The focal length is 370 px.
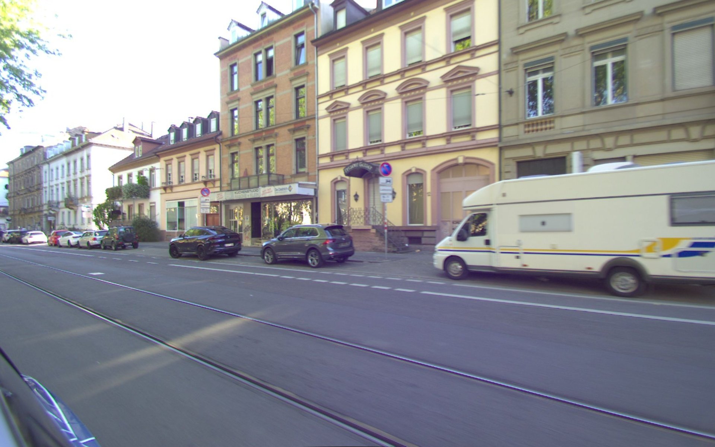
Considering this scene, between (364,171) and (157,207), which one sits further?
(157,207)

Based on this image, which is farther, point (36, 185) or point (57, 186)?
point (36, 185)

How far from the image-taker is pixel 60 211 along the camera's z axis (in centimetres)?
5578

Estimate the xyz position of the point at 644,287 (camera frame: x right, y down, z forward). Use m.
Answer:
(6.22, 1.35, 7.89)

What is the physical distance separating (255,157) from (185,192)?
9917mm

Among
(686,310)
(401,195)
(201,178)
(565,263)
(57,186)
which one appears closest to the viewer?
(686,310)

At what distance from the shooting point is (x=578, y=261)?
8645 mm

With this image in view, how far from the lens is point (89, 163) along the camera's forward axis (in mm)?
47523

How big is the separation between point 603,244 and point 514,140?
26.8 feet

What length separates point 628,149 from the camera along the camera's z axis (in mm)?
13084

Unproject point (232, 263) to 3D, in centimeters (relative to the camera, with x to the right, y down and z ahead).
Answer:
(-571, 189, 1769)

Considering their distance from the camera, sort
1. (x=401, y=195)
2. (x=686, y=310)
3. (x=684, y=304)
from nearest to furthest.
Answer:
(x=686, y=310)
(x=684, y=304)
(x=401, y=195)

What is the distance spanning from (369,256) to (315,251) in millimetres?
3657

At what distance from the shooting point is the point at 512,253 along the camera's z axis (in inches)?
377

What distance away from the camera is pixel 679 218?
750 centimetres

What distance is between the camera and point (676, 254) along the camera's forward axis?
7534mm

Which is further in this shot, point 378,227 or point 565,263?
point 378,227

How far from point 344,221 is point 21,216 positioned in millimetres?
81671

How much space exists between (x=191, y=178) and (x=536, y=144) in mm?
27338

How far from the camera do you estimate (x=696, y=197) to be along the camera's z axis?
24.0 feet

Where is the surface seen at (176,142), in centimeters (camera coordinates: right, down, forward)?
(-1636, -721, 3464)

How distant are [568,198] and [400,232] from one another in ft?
34.7

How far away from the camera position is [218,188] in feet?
96.2
